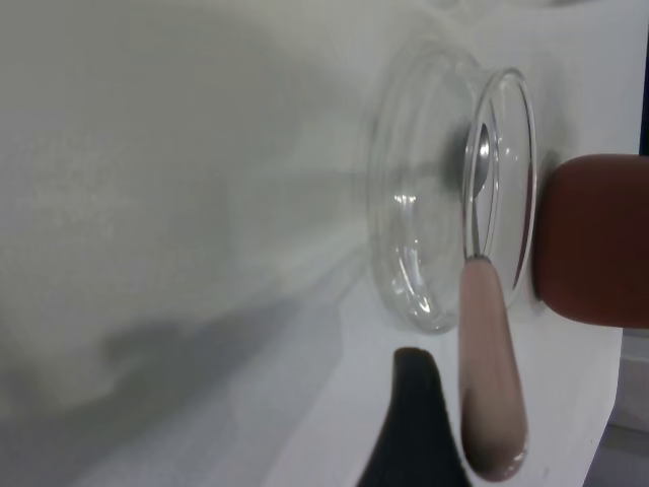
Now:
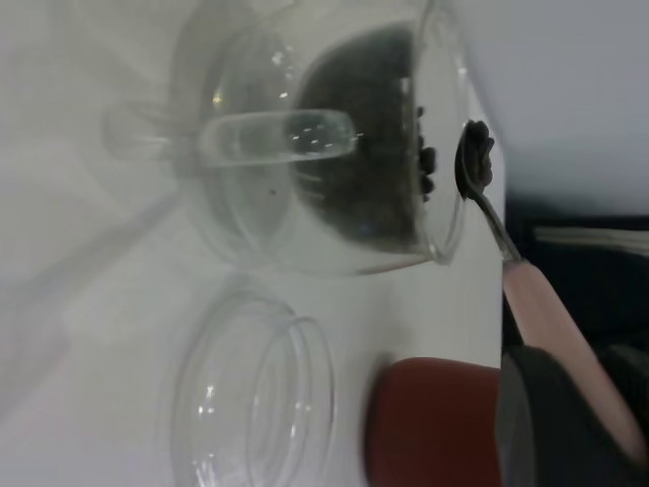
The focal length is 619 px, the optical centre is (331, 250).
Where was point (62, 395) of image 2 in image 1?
[250, 147]
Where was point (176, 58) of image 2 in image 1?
out of view
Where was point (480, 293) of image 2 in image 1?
[626, 101]
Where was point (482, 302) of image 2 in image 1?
[626, 113]
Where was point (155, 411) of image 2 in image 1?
[344, 184]
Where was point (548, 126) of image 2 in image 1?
out of view
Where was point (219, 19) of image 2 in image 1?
out of view
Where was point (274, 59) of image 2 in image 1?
out of view
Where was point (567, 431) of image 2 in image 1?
on the gripper
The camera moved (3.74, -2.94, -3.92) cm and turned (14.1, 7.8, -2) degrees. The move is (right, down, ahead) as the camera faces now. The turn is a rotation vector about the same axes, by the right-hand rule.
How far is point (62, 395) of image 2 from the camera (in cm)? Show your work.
Match in image 1: (250, 147)
Lens distortion: small
With the camera's turn undone = (250, 147) rotated by (-14.1, -7.8, 2) degrees = (164, 296)
Disparity in x = 164 - 62 = 102 px
Pixels from centre = 164 - 331 = -167 px
Depth = (focal length × move right - pixels from centre × move ahead) / disparity = (619 × 3.74 - (-167) × (-3.92)) / 102 = (2315.06 - 654.64) / 102 = 1660.42 / 102 = 16.3 cm
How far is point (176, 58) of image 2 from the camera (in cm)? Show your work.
Match in image 1: out of view, so can't triangulate
Estimated depth ≈ 21.1 cm
